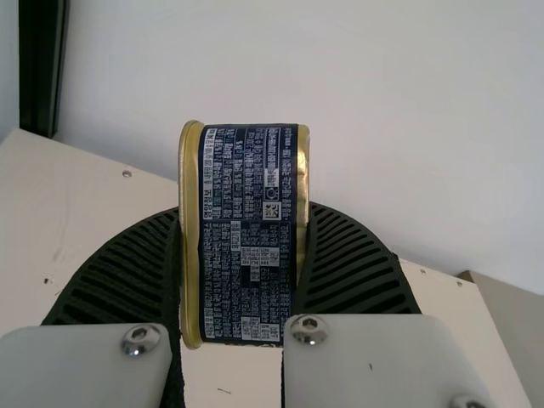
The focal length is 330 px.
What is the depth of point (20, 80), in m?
0.44
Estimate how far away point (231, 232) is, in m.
0.11
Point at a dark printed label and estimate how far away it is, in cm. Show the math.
Position in the image: (248, 161)
Edge pixels: (248, 126), (248, 342)
Apparent span = 342 − 126 = 216 px
Physical span ≈ 7.6 cm
Depth = focal length × physical span ÷ apparent span = 330 × 7.6 ÷ 216 = 11.6 cm
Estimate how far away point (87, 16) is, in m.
0.43
